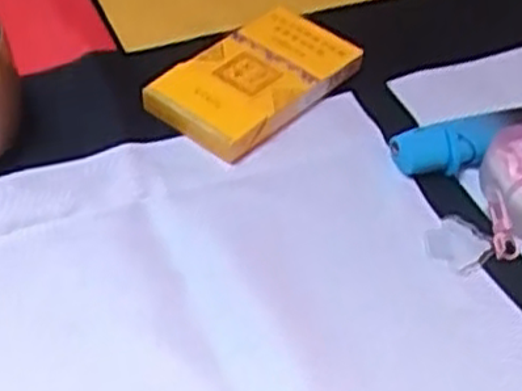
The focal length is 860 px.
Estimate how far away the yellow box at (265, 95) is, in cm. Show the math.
Opposite edges: (142, 100), (361, 49)
Real size: about 10.9 cm
Size in pixels = sqrt((361 - 142)^2 + (100 - 49)^2) = 225 px
Distance = focal length * real size / size in pixels = 860 * 10.9 / 225 = 41.7 cm
